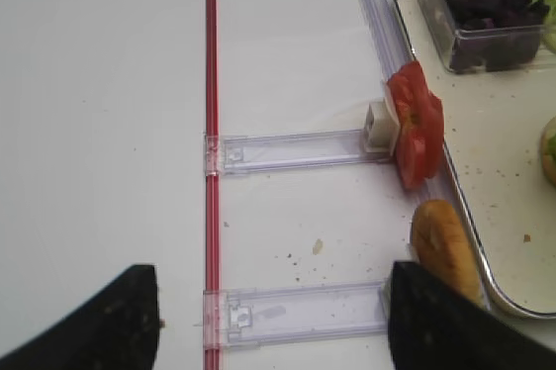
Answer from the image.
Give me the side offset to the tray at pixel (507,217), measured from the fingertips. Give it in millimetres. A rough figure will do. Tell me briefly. 166 millimetres to the right, roughly.
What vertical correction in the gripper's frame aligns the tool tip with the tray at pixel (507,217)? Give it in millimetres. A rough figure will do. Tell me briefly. You'd move 75 millimetres down.
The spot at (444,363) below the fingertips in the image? Yes.
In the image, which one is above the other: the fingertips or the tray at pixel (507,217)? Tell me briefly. In the image, the tray at pixel (507,217) is above the fingertips.
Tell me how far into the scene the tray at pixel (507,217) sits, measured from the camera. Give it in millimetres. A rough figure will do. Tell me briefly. Approximately 342 millimetres.
